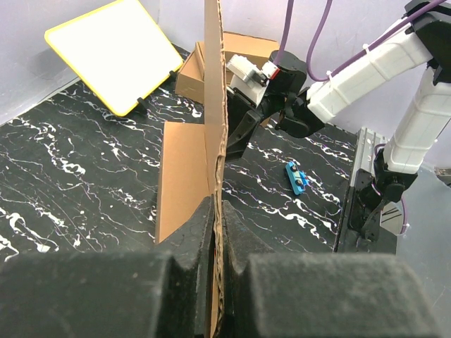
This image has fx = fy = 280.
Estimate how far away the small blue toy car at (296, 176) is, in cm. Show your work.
Physical size ≈ 7.7 cm
Edges: (289, 162), (303, 191)
Size in pixels = √((303 - 289)² + (191 - 162)²) = 32 px
Distance = focal length × physical size / size in pixels = 280 × 7.7 / 32 = 67.4 cm
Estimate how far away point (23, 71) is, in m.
0.56
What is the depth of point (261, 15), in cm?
75.7
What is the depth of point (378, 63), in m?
0.40
